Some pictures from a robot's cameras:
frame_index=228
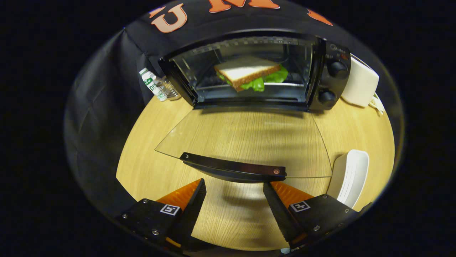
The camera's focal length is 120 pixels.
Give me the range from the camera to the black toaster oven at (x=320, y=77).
4.7 inches
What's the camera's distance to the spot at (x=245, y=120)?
9.1 inches
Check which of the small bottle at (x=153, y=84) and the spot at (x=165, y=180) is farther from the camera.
The small bottle at (x=153, y=84)
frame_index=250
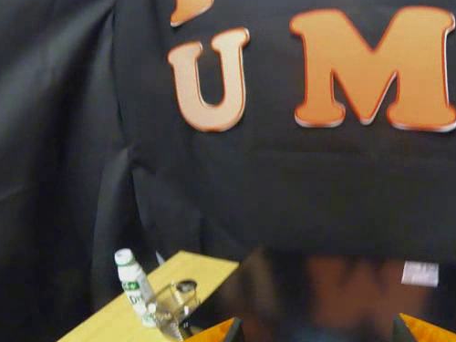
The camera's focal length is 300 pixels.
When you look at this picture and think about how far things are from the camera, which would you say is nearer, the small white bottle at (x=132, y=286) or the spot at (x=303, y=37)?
The small white bottle at (x=132, y=286)
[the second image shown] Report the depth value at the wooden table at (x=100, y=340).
17.6 inches
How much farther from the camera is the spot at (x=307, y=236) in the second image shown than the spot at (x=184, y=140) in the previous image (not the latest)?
17.1 inches
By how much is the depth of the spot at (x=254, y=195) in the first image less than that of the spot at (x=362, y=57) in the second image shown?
14.1 inches
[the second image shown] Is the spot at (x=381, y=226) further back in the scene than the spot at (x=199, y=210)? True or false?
False
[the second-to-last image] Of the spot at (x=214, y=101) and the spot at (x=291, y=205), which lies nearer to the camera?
The spot at (x=291, y=205)
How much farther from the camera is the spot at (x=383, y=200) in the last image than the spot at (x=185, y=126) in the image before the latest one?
11.2 inches
